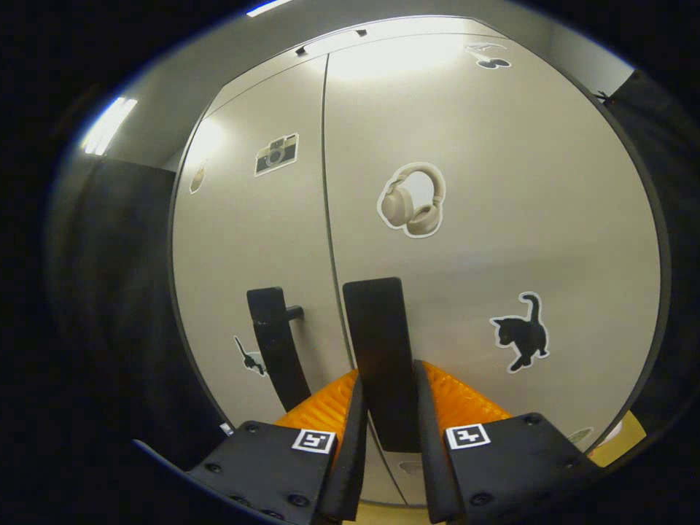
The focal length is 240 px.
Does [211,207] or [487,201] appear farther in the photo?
[211,207]

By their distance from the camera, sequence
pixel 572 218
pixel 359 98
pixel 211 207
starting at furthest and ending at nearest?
pixel 211 207
pixel 359 98
pixel 572 218

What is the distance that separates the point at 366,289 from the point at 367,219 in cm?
6.3

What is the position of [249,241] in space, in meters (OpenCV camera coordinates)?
(-0.090, -0.021, 0.195)

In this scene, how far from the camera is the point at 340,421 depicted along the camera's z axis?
3.01 inches

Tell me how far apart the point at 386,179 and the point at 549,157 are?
0.125 metres

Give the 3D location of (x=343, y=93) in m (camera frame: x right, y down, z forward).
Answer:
(-0.015, -0.183, 0.169)

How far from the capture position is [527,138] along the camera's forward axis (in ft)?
0.360

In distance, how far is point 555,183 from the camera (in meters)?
0.104

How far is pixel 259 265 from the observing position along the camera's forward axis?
19.1 cm

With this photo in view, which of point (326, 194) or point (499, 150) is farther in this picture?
point (326, 194)

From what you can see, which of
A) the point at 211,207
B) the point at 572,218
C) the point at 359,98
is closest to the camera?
the point at 572,218

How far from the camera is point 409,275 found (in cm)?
14.6

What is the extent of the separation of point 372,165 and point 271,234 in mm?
100

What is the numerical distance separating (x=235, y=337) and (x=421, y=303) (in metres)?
0.185

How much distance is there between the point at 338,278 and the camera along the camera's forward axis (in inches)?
6.49

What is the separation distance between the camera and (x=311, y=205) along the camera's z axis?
17.4 centimetres

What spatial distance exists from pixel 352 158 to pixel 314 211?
0.179ft

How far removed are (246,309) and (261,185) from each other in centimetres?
12.7

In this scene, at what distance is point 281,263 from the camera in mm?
183

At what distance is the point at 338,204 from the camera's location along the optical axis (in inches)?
6.53

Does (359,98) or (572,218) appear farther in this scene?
(359,98)

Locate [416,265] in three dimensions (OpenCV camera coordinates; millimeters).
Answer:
(42, 2, 144)
